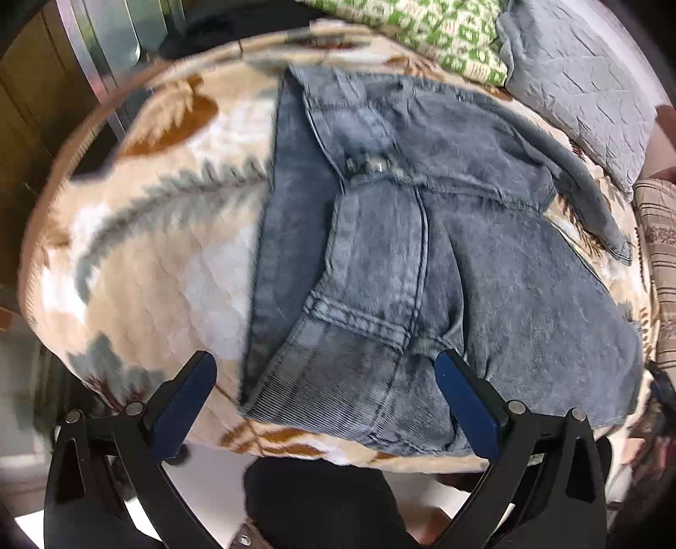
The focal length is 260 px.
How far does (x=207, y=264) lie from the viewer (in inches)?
5.71

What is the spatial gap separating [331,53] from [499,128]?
227 millimetres

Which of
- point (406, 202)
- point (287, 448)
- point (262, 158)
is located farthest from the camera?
point (262, 158)

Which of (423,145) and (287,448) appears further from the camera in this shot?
(423,145)

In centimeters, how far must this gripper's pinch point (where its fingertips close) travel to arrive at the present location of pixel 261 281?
4.8

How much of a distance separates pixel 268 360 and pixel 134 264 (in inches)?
4.39

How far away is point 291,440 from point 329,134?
0.707ft

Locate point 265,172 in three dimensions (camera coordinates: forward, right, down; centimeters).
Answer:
(17.3, -4.4, -7.5)

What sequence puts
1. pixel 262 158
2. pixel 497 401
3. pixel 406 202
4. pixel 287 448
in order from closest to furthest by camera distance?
pixel 497 401 < pixel 287 448 < pixel 406 202 < pixel 262 158

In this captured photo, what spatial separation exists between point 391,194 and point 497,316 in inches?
4.39

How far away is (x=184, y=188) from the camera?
0.536 feet

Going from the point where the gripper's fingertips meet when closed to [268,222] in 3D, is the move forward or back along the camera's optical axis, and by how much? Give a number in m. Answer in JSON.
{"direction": "forward", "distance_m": 0.022}

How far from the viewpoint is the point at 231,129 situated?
19.1cm

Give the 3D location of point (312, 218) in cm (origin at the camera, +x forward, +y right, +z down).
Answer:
(15.5, -0.8, -3.5)

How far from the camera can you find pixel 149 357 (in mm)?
123

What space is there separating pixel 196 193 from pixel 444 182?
182 millimetres

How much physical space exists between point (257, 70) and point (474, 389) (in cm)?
32.8

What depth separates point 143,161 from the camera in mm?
167

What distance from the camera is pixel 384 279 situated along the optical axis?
14.0cm

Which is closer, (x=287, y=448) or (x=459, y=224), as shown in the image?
(x=287, y=448)

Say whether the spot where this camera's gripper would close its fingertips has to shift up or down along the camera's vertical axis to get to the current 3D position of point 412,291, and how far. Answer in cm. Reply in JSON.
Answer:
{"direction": "up", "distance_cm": 2.7}

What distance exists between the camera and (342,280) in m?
0.138

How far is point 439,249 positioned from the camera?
0.154 metres

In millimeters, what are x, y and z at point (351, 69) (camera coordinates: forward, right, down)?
(249, 32, -262)

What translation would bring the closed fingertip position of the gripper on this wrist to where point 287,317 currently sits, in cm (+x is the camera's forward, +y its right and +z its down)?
(0.1, -1.9, -1.3)

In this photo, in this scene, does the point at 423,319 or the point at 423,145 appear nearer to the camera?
the point at 423,319

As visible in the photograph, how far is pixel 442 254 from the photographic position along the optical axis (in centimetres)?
15.4
